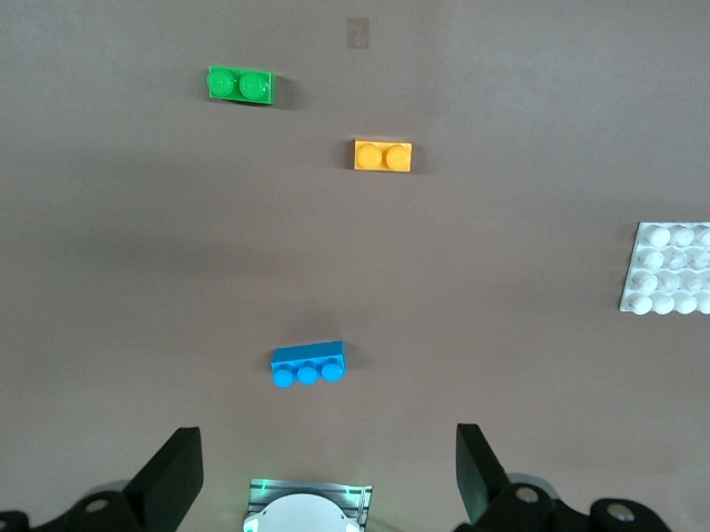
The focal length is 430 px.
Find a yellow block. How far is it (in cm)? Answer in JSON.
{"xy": [383, 155], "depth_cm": 47.6}
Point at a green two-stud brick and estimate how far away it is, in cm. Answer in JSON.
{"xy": [239, 83], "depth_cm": 43.5}
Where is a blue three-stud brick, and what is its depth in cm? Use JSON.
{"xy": [308, 365], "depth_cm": 56.5}
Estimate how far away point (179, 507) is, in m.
0.129
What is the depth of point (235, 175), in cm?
51.2
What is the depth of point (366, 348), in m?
0.602
